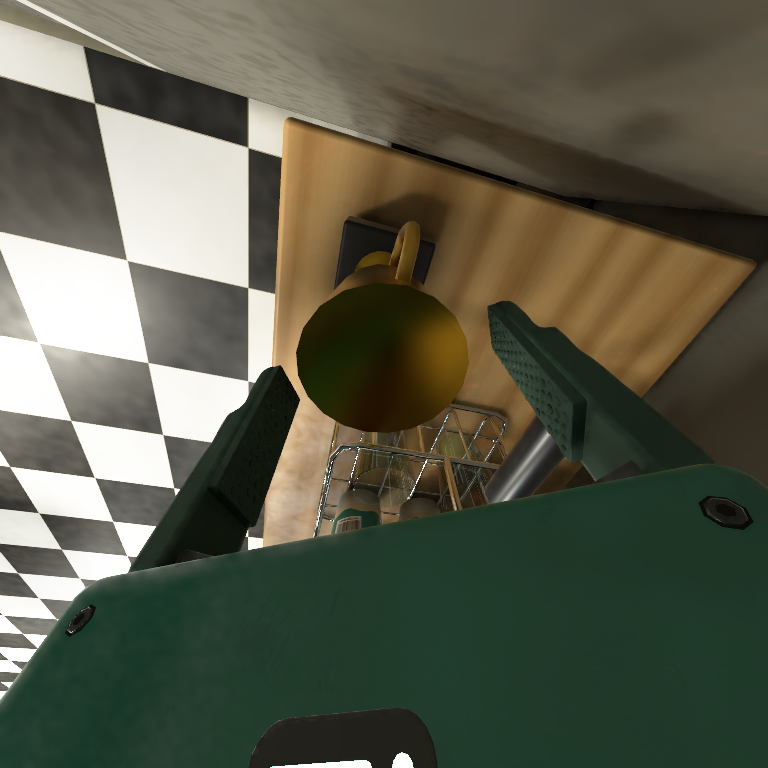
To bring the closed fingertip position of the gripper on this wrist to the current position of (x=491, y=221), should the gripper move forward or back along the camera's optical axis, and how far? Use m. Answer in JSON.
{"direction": "forward", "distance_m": 0.105}

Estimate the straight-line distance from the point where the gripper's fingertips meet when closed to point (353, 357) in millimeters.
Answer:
25

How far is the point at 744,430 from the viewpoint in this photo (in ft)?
0.941

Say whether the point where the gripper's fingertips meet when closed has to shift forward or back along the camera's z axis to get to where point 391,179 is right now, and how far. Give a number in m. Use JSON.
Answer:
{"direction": "forward", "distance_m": 0.088}

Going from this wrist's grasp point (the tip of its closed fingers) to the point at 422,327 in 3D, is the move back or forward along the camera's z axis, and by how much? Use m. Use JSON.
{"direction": "back", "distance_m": 0.028}

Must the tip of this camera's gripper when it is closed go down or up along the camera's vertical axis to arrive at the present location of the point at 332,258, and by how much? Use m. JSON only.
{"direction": "up", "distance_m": 0.095}

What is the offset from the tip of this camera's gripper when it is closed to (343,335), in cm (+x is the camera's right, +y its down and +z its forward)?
(-1.6, -0.5, -2.7)

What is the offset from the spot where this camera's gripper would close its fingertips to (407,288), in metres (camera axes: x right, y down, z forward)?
(0.008, -0.021, -0.036)

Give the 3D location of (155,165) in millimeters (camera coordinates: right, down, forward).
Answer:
(-430, -411, 577)

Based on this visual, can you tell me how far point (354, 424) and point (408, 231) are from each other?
0.278ft

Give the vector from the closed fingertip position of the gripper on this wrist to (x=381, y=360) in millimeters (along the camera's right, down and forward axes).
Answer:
(-2, 4, -20)

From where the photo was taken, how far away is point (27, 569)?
1.391 meters

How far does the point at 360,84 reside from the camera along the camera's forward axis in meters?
0.259

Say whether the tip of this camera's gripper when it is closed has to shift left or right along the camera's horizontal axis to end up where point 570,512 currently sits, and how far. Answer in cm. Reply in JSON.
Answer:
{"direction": "right", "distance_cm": 2.5}

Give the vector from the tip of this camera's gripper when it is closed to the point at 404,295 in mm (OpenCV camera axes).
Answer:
(7, -18, -35)

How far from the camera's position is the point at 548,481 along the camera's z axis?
0.434 meters

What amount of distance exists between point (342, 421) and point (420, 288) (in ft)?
0.225

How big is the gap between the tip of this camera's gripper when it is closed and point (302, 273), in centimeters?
16.8

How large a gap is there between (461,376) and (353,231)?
15.1 cm

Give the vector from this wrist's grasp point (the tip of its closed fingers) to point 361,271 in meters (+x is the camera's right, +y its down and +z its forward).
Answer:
(-0.011, -0.041, 0.002)
